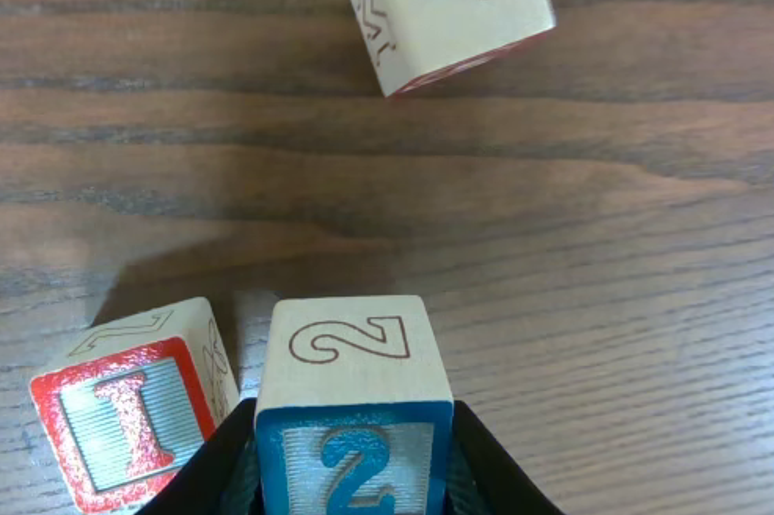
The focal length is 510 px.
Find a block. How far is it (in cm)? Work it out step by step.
Pixel: (354, 412)
Edge pixels: (256, 412), (452, 412)
Size in pixels = 452 - 256 = 196 px
Actual size: about 2.9 cm
Depth = focal length * actual size / size in pixels = 510 * 2.9 / 196 = 7.5 cm
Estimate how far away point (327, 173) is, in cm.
12.3
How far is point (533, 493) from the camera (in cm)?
6.1
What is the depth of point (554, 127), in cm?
12.8
